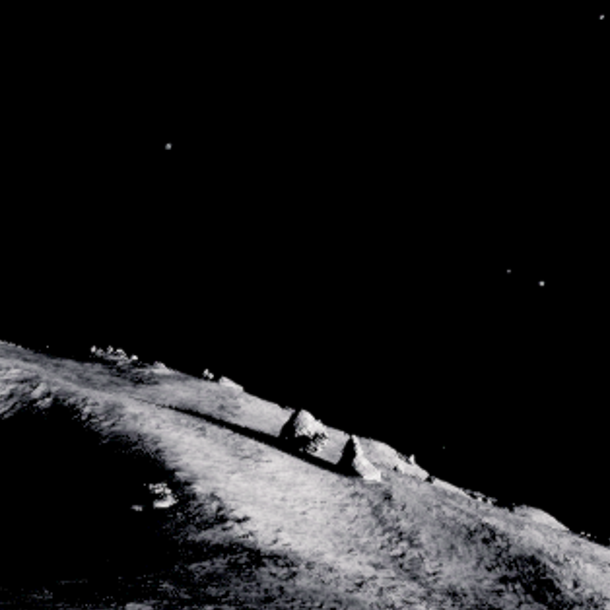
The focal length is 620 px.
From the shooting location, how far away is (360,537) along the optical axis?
63.9 m

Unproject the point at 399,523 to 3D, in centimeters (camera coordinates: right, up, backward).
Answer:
(1188, -2793, -7414)

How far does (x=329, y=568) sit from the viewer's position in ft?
128

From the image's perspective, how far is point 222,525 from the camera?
42.8m

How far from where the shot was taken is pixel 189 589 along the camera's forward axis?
23.1 meters

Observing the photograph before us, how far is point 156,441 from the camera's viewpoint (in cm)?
6661

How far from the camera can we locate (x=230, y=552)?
35.3 m

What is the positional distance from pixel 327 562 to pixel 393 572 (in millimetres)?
12430

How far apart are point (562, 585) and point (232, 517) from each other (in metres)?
41.4

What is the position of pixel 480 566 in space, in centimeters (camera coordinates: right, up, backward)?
(1979, -2967, -6533)

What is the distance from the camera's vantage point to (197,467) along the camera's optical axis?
2440 inches

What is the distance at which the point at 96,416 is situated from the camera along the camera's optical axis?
236 feet

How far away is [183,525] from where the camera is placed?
40646 millimetres

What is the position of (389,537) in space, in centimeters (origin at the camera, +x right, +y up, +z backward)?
(979, -2719, -6778)
